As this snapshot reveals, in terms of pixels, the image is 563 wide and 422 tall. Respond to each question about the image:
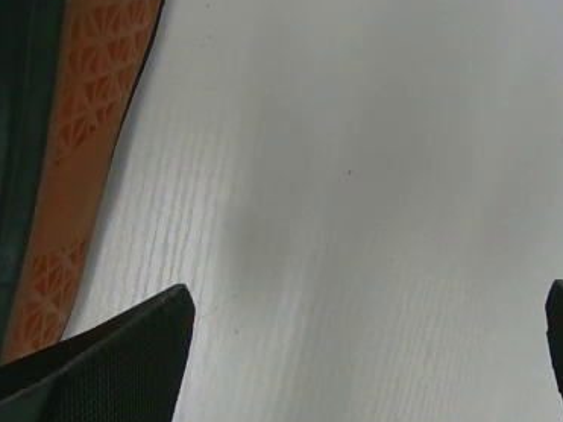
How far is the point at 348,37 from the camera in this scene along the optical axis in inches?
11.35

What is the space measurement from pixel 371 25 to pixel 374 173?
7.2 centimetres

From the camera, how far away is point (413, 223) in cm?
29.1

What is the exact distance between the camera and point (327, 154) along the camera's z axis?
11.40 inches

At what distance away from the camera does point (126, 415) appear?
0.377 feet

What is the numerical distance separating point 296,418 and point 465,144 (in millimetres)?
159

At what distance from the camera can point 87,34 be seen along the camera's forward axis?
8.53 inches

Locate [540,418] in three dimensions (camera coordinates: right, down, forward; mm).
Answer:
(136, 109, 294)

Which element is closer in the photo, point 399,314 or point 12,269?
point 12,269

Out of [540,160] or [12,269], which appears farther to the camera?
[540,160]

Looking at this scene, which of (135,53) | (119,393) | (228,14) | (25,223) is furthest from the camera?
(228,14)

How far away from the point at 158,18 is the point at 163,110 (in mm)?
41

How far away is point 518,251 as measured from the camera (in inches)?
11.49

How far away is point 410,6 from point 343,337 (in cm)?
16.6

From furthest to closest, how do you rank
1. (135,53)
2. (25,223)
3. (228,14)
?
1. (228,14)
2. (135,53)
3. (25,223)

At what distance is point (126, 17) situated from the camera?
0.795 feet

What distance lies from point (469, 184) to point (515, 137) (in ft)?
0.11

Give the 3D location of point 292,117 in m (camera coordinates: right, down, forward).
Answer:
(0.006, -0.045, 0.289)

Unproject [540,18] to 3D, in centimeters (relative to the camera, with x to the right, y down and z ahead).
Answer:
(13.2, -9.9, 28.9)

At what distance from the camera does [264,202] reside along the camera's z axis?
290 millimetres

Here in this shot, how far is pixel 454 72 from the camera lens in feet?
0.95

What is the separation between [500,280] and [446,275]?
1.12 inches

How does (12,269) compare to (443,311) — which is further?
(443,311)
